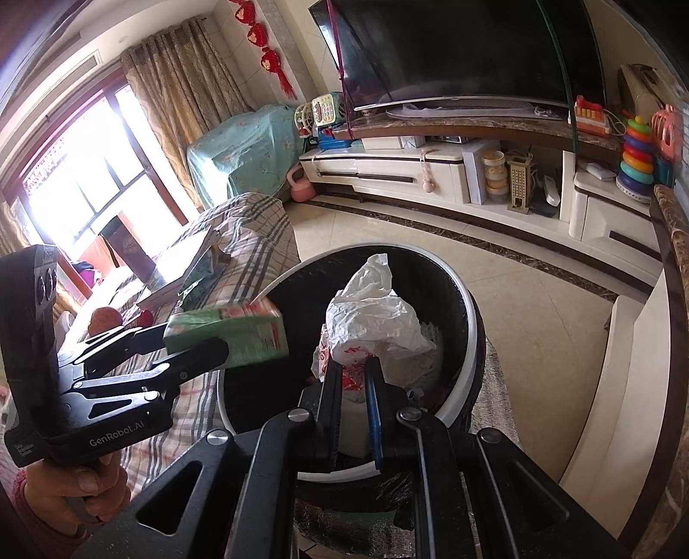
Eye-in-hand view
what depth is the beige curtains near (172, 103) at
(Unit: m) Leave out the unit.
1.52
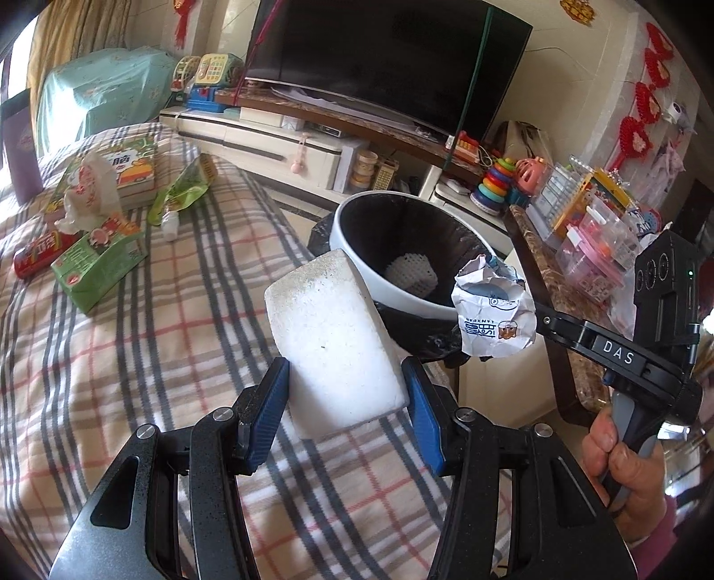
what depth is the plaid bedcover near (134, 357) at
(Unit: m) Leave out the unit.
0.14
